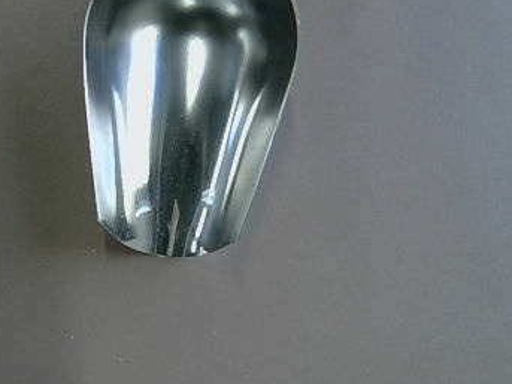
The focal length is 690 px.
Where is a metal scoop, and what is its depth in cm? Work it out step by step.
Pixel: (191, 18)
Edges: (85, 77), (290, 77)
Apparent size = 290 - 85 = 205 px
True size ≈ 9.3 cm
Depth = focal length * true size / apparent size = 690 * 9.3 / 205 = 31.3 cm
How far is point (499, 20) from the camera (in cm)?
34.6
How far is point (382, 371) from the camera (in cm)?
34.3
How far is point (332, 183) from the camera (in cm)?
34.5
